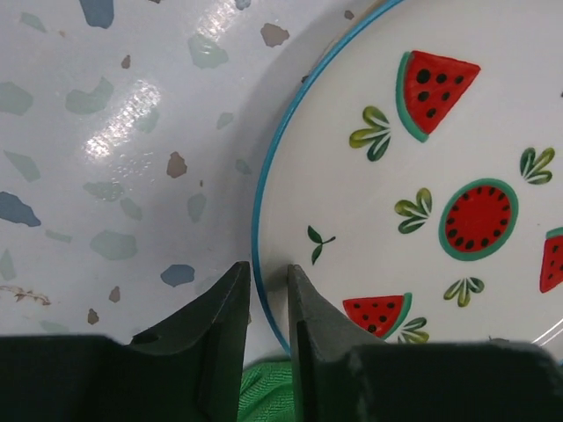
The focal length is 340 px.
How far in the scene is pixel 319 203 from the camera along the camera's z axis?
0.500 feet

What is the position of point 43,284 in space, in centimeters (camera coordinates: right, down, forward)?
(-11.1, 3.2, 15.4)

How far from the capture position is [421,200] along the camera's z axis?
6.25 inches

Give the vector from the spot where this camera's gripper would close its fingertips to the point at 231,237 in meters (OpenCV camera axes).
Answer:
(-0.018, -0.013, 0.014)

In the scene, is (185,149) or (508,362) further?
(185,149)

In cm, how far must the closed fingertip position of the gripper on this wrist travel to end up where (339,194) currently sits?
4.6

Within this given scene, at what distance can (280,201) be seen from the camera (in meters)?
0.150

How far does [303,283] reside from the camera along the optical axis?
4.75 inches

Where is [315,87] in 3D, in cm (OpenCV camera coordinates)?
(1.1, -5.1, 13.8)

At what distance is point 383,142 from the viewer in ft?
0.486

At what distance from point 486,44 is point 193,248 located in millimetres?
156

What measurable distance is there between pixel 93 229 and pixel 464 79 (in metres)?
0.173

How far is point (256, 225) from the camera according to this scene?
0.501 feet

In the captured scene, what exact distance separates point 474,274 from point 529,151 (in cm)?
6.5

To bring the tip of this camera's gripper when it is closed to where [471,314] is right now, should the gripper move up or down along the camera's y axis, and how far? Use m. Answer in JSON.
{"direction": "down", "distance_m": 0.030}

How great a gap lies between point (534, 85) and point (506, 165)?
0.118 ft

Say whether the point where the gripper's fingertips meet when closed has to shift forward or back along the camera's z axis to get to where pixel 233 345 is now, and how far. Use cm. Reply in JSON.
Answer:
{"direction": "back", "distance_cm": 8.3}

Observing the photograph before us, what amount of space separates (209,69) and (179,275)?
94mm

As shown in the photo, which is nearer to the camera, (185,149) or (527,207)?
(185,149)

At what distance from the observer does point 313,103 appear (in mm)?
140

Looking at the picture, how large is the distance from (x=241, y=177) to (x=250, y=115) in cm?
2.7

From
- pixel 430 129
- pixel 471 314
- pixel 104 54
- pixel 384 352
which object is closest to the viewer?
pixel 384 352

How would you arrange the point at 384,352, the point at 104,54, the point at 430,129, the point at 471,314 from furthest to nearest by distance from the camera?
the point at 471,314 > the point at 430,129 > the point at 104,54 > the point at 384,352

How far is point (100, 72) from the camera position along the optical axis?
0.130m

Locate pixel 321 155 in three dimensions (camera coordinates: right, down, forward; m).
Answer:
(0.015, -0.025, 0.146)

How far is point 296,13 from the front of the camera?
0.135 meters

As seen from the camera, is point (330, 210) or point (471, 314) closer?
point (330, 210)
